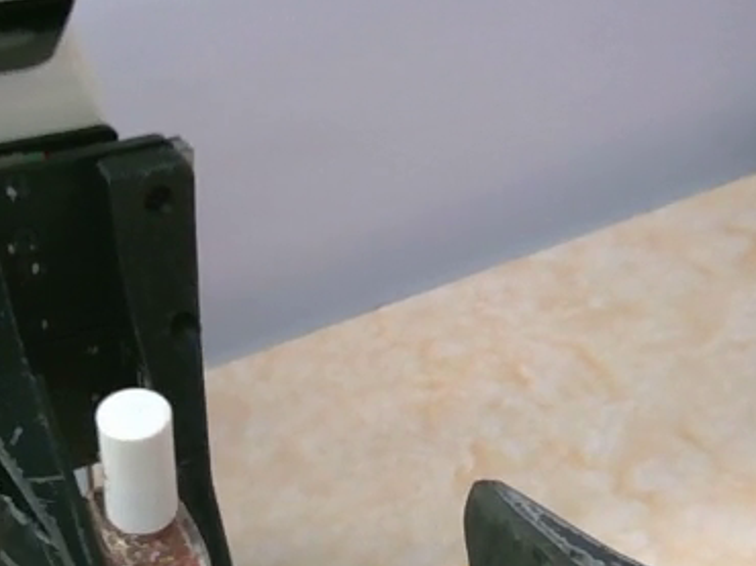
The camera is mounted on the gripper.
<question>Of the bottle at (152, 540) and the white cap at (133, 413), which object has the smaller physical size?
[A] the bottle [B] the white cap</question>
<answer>B</answer>
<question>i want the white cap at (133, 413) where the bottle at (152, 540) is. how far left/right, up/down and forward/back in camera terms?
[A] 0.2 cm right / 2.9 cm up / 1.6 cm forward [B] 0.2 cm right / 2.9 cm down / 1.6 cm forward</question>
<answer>B</answer>
